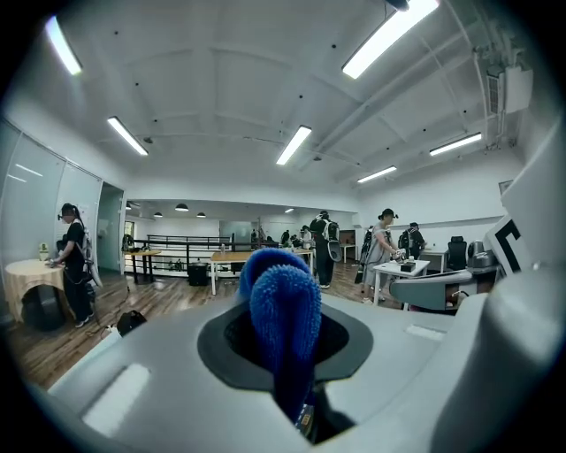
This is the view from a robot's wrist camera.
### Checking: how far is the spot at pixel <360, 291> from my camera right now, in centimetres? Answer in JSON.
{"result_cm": 243.9}

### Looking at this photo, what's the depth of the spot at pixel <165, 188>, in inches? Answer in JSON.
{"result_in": 114.4}

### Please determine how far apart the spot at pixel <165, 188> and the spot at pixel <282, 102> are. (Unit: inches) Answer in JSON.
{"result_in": 140.2}

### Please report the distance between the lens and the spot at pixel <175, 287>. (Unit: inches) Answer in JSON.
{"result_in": 91.5}

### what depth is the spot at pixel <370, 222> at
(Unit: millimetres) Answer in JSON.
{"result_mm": 4703}

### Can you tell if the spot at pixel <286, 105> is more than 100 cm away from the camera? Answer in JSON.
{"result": true}

